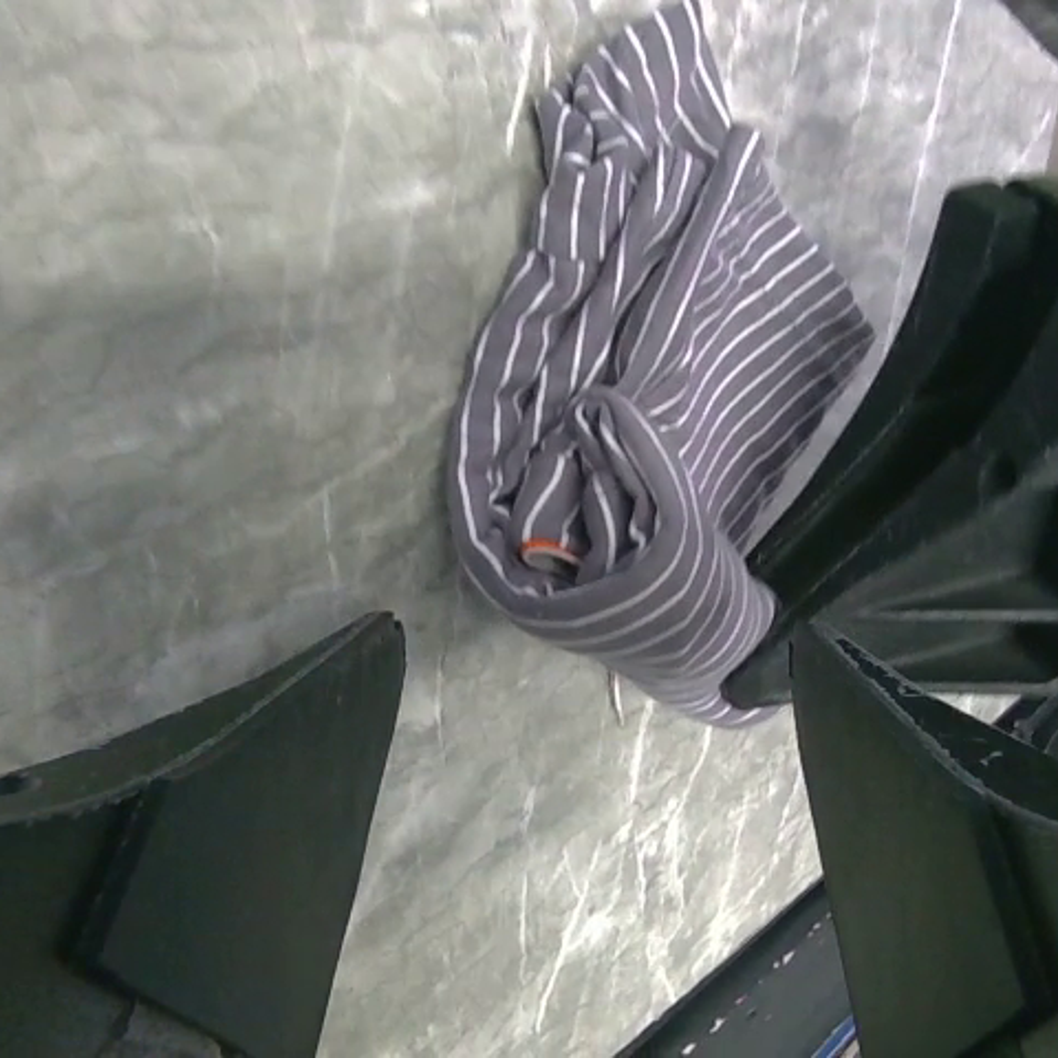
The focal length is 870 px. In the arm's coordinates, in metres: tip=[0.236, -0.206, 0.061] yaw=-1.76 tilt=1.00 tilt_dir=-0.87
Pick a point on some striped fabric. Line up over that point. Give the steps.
Striped fabric: at (668, 342)
Where the gripper would land: (494, 605)
Error right in the image: about 0.051 m
Error up in the image: about 0.054 m
Image right, in the arm's axes = (cos(yaw), sin(yaw)) = (cos(-1.76), sin(-1.76)) = (-0.188, -0.982)
Image up, in the arm's axes = (-sin(yaw), cos(yaw)) = (0.982, -0.188)
Move = error right * image right + error up * image up = 0.051 * (-0.188, -0.982) + 0.054 * (0.982, -0.188) = (0.043, -0.060) m
New position = tip + move = (0.236, -0.206) + (0.043, -0.060) = (0.279, -0.266) m
Distance to move = sqrt(0.043^2 + (-0.060)^2) = 0.074 m
Lined up to begin with (within 0.02 m)? 0.074 >= 0.02, so no
